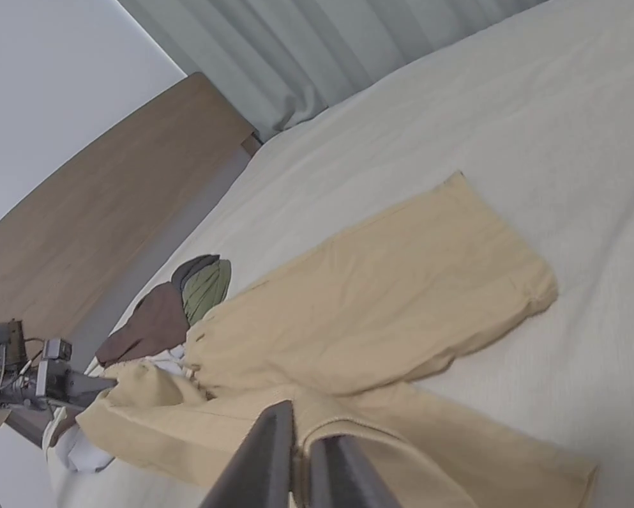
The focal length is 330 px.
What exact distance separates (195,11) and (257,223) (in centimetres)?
102.9

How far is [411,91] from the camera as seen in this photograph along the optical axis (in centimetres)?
78.6

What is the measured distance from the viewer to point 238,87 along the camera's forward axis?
1.292m

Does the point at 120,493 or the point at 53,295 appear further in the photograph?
the point at 53,295

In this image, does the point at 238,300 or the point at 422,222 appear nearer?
the point at 422,222

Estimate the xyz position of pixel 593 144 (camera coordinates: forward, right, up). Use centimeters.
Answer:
(28.6, 30.0, 11.2)

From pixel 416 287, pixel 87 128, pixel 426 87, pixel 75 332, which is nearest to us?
pixel 416 287

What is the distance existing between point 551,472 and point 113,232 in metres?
1.188

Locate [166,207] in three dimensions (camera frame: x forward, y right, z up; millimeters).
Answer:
(1140, -554, 168)

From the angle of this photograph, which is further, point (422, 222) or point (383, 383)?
point (422, 222)

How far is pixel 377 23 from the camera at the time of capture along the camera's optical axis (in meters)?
0.974

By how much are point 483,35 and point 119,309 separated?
55.01 inches

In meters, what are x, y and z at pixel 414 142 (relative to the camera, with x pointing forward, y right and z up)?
(0.565, 0.176, 0.198)

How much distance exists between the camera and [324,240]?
488 mm

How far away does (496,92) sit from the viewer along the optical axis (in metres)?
0.500

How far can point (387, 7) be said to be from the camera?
0.918 m

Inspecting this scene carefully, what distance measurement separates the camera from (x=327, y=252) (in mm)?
454

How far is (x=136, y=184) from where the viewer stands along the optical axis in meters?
1.076

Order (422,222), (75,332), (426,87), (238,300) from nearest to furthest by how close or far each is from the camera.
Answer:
(422,222)
(238,300)
(426,87)
(75,332)

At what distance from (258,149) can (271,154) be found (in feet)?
1.002

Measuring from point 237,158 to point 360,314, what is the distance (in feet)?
4.099

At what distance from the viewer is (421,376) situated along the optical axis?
24.5 centimetres

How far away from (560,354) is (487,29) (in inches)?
40.59
